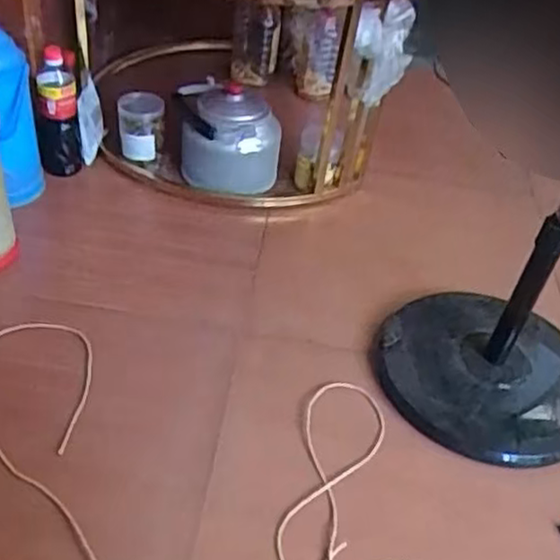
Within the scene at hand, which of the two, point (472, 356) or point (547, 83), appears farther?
point (547, 83)

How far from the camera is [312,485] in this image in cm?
100.0

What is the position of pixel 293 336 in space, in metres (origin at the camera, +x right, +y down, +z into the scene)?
(0.021, 0.096, 1.179)

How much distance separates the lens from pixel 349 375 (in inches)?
45.23

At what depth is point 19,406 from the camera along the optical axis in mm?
1015

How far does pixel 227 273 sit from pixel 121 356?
25.3cm

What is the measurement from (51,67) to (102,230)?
300mm

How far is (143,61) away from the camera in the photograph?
1835 millimetres

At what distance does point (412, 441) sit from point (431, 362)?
0.161 metres

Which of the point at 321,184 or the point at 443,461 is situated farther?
the point at 321,184

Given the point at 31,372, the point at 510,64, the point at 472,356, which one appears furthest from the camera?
the point at 510,64

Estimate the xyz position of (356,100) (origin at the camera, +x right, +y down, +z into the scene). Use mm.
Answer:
(163, -385, 1523)

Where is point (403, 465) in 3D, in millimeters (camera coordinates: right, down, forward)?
(181, 272, 1029)

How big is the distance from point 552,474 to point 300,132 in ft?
2.649

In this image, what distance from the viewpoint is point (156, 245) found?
129.0 centimetres

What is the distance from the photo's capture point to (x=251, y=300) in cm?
120.5

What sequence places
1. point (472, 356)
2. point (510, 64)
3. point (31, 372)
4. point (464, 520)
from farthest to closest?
point (510, 64) > point (472, 356) > point (31, 372) > point (464, 520)

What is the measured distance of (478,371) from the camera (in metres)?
1.153

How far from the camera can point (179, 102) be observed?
1.396 m

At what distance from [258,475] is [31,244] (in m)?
0.589

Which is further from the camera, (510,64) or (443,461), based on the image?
(510,64)

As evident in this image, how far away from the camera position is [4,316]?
1.126m

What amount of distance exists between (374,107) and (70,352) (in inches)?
32.56
